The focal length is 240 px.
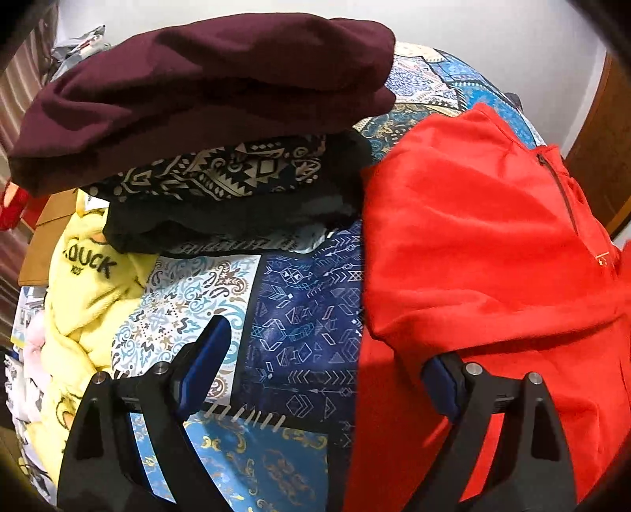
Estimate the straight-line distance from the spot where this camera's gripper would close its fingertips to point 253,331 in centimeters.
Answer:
6.2

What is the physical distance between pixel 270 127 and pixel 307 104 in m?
0.03

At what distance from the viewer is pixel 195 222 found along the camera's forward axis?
0.17 metres

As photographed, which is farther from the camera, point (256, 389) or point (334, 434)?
point (256, 389)

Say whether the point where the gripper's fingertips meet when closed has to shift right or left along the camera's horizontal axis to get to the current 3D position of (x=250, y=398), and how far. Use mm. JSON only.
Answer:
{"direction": "left", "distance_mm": 43}

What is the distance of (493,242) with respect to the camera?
0.13 m

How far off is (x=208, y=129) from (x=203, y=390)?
0.13 metres

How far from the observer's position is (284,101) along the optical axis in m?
0.11

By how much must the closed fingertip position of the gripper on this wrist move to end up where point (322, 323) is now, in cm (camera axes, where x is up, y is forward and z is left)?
(-1.0, 2.2, -0.4)

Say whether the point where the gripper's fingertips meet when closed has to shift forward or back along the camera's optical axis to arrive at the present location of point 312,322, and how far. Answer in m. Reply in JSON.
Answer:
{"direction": "forward", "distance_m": 0.029}

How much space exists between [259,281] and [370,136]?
0.690 feet

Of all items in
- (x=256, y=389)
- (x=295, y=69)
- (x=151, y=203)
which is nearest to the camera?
(x=295, y=69)

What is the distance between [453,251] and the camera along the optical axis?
0.13 meters

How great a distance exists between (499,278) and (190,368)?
0.567 feet

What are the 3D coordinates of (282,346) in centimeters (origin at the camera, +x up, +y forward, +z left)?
(-6.4, 15.9, 2.3)

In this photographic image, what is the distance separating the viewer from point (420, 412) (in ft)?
0.30

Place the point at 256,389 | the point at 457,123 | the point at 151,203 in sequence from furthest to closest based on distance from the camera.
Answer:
the point at 457,123
the point at 151,203
the point at 256,389

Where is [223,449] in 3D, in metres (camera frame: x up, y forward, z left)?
(-0.130, 0.112, 0.062)

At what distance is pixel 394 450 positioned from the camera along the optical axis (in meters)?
0.09

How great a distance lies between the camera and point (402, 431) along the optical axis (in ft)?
0.29

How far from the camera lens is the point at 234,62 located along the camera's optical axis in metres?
0.08

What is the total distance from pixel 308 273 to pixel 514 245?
0.16 metres

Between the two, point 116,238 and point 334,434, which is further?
point 116,238

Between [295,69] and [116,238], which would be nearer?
[295,69]

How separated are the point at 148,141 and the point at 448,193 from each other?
19.1 centimetres

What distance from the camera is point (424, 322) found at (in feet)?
0.32

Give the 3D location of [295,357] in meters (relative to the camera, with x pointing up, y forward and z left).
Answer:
(-0.067, 0.148, 0.014)
